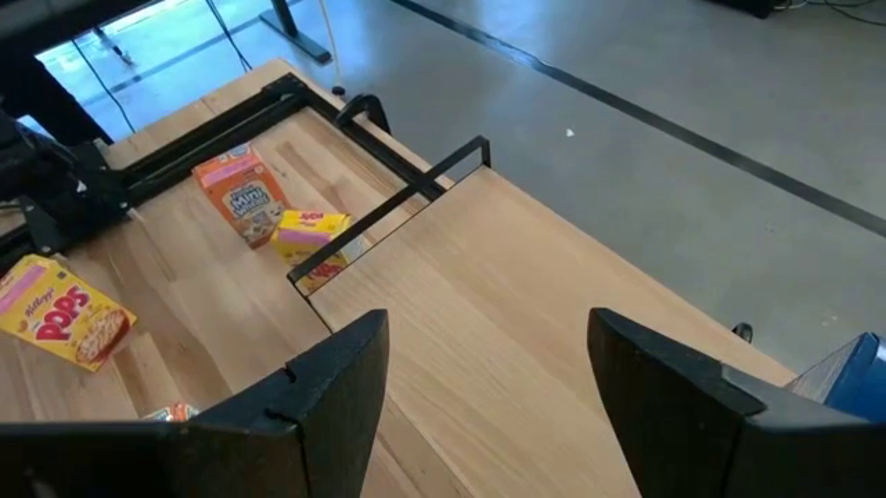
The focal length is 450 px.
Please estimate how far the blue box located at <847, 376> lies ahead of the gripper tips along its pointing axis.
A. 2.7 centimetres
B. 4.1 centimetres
B. 4.1 centimetres
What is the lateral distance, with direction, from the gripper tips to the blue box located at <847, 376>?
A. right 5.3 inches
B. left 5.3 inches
A. right 5.3 inches
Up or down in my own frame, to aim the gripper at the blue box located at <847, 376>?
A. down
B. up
A. down
